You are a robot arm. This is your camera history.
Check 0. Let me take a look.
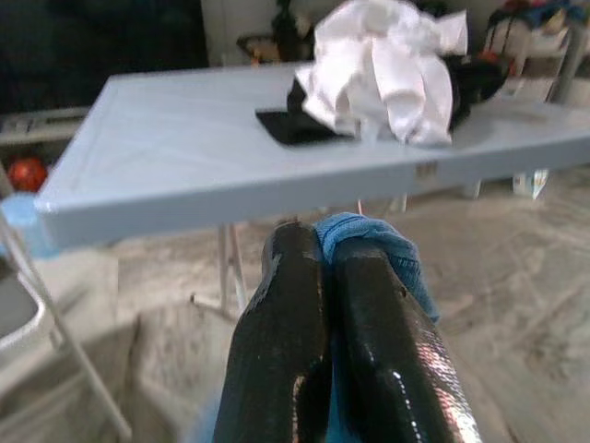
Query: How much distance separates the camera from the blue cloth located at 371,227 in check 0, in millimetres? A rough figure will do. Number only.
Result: 86
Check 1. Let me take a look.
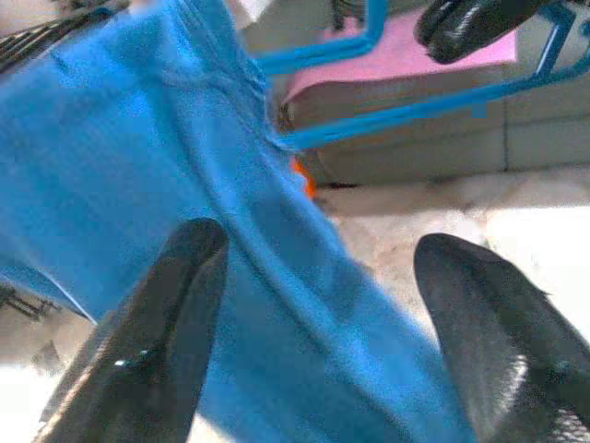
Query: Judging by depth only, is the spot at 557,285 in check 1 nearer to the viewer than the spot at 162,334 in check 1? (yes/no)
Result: no
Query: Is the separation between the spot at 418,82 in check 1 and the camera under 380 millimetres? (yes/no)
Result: no
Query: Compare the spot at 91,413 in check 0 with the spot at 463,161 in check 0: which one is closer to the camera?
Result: spot at 463,161 in check 0
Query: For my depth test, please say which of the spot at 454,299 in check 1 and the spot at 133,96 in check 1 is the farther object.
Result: spot at 133,96 in check 1
